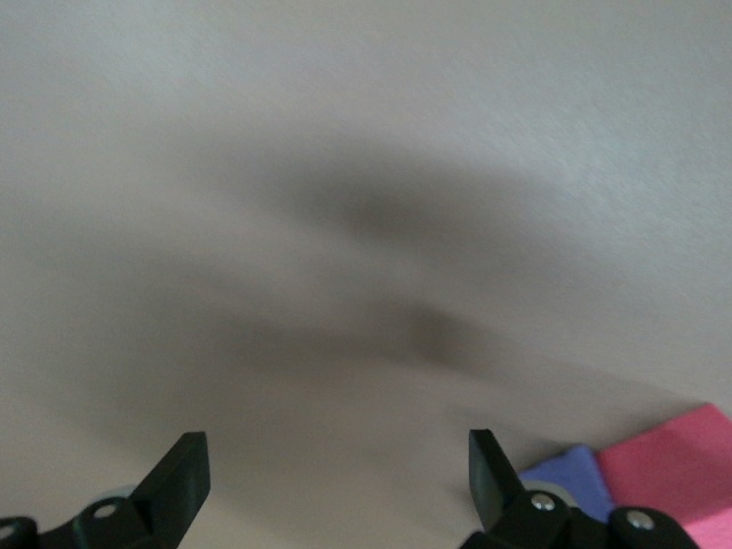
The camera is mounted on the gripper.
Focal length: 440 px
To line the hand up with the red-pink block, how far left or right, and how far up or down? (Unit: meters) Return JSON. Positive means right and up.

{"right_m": 0.143, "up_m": -0.027}

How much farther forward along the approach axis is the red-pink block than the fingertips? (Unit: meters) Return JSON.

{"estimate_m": 0.022}

